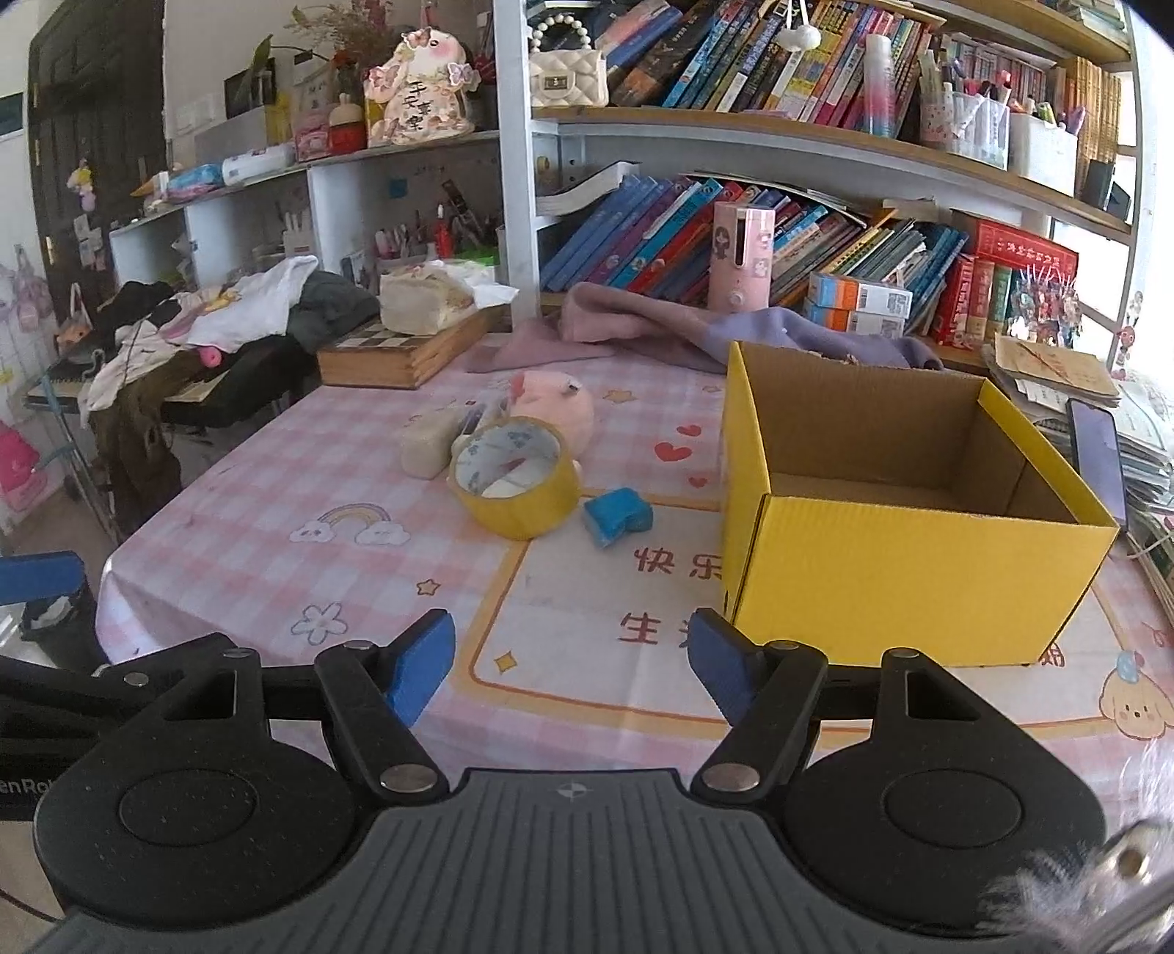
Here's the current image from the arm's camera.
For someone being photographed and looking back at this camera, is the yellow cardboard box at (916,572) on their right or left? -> left
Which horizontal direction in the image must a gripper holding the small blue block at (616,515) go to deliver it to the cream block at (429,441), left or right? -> left
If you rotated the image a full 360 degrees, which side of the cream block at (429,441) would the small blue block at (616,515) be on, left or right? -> right
